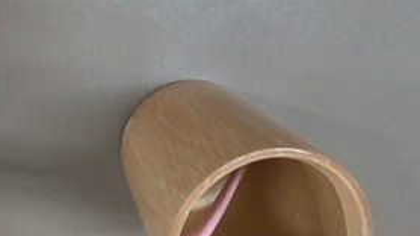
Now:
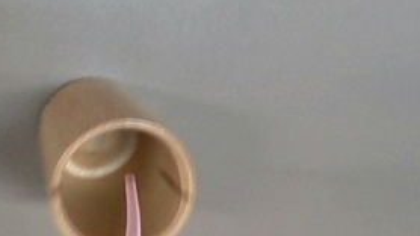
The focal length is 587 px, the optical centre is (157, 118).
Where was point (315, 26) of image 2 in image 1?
out of view
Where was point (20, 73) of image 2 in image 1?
[89, 74]
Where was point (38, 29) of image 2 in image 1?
[114, 19]
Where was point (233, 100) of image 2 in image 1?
[350, 116]
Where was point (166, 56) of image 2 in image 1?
[272, 58]
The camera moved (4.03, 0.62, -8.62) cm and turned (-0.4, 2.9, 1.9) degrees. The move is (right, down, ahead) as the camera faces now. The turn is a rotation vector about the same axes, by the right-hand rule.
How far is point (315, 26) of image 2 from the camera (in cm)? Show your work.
Match in image 1: out of view, so can't triangulate
Estimated depth ≈ 44.0 cm
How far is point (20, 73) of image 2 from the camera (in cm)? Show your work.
Match in image 1: (89, 74)
Lens distortion: small
Without the rotation = (89, 74) rotated by (0.4, -2.9, -1.9) degrees = (57, 72)
Shift in x = 57 - 20 = 37 px
Pixels from centre = 57 - 157 = -100 px
Depth = (focal length · move right - pixels from centre · move ahead) / shift = (587 · 4.03 - (-100) · (-8.62)) / 37 = (2365.61 - 862) / 37 = 1503.61 / 37 = 40.6 cm
